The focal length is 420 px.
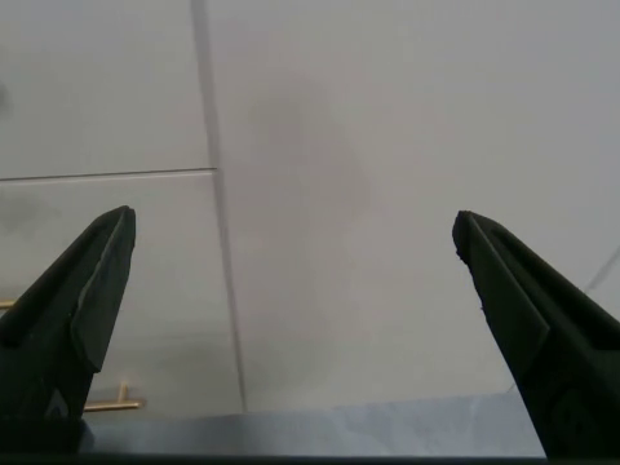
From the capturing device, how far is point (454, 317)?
48.5cm

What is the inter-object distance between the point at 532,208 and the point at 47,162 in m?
0.379

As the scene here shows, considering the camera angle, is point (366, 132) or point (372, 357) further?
point (372, 357)

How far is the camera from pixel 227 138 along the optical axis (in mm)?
281

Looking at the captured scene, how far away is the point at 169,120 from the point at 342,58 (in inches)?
4.51

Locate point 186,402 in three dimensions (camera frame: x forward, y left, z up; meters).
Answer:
(0.572, 0.172, -0.237)

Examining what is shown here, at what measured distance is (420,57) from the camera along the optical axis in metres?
0.260

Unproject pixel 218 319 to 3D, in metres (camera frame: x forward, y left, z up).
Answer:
(0.434, 0.096, -0.091)

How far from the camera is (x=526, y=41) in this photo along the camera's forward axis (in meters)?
0.262

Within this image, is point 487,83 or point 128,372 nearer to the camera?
point 487,83

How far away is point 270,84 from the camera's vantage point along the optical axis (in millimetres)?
258

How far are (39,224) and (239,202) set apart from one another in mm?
159

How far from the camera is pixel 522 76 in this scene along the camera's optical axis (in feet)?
0.916

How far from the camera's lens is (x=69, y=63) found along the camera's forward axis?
230 mm

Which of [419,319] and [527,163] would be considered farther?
[419,319]

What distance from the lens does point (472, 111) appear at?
29.3 cm

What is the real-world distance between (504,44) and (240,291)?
11.24 inches
